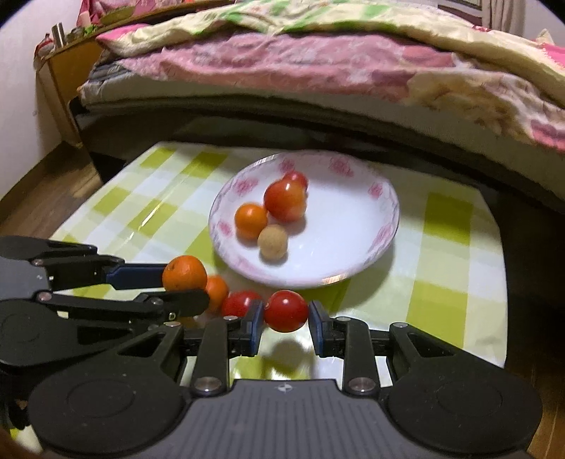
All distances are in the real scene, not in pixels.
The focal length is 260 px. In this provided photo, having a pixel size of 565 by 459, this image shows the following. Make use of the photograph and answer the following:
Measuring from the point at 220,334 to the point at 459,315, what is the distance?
0.200m

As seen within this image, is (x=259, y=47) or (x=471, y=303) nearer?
(x=471, y=303)

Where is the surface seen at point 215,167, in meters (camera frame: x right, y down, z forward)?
(-0.098, -0.110, 0.356)

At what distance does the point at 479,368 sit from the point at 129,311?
0.131m

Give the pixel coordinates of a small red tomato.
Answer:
[286, 311]

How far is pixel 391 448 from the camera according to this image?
0.115 feet

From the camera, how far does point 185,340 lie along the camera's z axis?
88mm

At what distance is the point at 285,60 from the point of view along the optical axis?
24.5cm

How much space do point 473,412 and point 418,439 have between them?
1.6 centimetres

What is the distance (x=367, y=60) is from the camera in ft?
0.699

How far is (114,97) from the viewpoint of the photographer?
463mm

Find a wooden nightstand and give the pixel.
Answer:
(67, 78)

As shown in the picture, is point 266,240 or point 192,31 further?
point 192,31

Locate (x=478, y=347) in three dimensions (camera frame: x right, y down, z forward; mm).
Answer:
(160, 85, 161)

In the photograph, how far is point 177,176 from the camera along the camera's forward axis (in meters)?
0.357

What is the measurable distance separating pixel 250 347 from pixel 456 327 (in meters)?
0.178

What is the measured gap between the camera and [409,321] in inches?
7.50

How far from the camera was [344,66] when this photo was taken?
0.222 m
